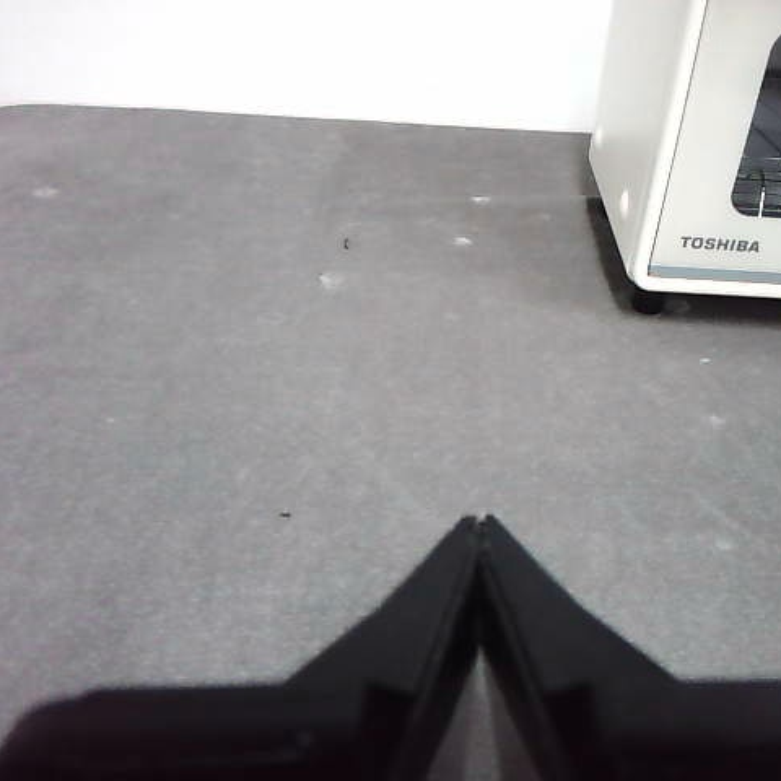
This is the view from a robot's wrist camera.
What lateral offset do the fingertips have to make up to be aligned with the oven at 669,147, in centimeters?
8.9 centimeters to the right
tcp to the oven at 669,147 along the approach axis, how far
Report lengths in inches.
roughly 10.3 inches
